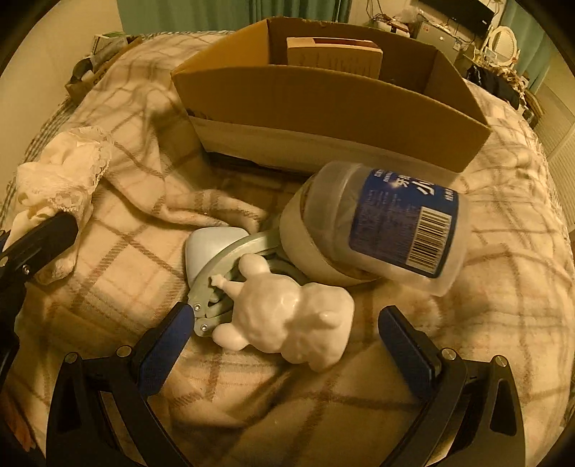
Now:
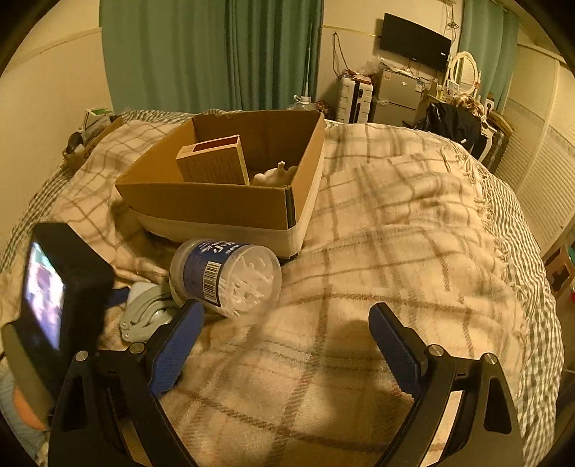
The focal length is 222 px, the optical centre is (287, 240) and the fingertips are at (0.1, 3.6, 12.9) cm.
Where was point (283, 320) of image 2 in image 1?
[486, 284]
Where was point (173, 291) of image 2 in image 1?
[309, 246]
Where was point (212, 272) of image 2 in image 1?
[436, 226]
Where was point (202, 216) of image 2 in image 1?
[349, 130]
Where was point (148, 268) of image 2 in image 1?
[230, 205]
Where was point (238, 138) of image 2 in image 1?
[374, 45]
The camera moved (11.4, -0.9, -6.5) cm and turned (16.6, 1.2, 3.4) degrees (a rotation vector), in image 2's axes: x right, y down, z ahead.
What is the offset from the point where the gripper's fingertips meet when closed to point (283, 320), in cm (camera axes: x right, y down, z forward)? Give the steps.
In image 1: (486, 284)
Lens distortion: too large to triangulate
Depth ≈ 13.9 cm
Right of the camera ≈ -0.2 cm
Down from the camera ≈ 5.3 cm
Offset = (right, down, depth) - fingertips = (-0.2, 5.3, 13.9) - (0.1, 3.6, 12.9) = (-0.3, 1.7, 1.0) cm
If I closed now, would that point be between the fingertips? no
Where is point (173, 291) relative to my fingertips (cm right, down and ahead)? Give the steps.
In image 1: (309, 246)
Lens distortion: too large to triangulate
Depth ≈ 18.4 cm
Right of the camera ≈ -10.6 cm
Down from the camera ≈ 4.7 cm
Offset = (right, down, depth) - fingertips = (-10.6, 4.7, 18.4) - (0.1, 3.6, 12.9) = (-10.7, 1.1, 5.5) cm
If I closed now, would that point be between the fingertips? no
